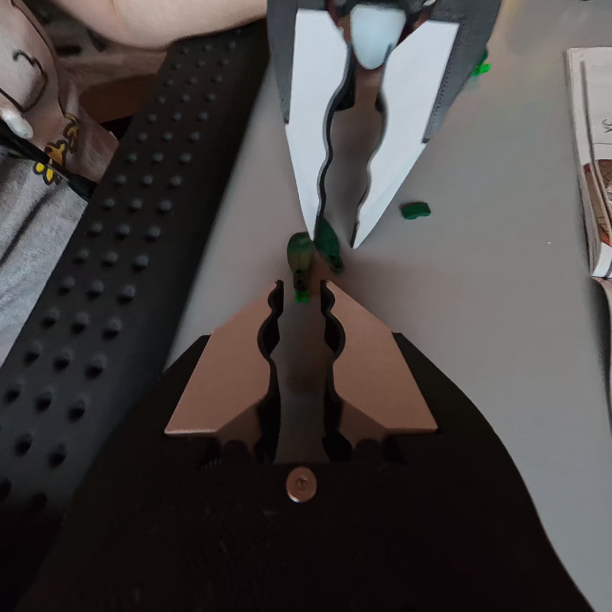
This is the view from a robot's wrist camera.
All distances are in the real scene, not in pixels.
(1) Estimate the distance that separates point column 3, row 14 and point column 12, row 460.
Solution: 303 mm.
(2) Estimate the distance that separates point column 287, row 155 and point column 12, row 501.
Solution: 265 mm.
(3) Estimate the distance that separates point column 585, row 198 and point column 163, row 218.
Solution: 269 mm.
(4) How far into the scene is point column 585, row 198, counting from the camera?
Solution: 159 mm.
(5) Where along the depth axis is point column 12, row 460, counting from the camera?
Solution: 133 mm.
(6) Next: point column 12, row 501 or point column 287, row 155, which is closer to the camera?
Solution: Point column 12, row 501.
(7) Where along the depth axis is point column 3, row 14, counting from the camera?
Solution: 186 mm.
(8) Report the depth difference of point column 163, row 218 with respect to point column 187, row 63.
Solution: -55 mm.
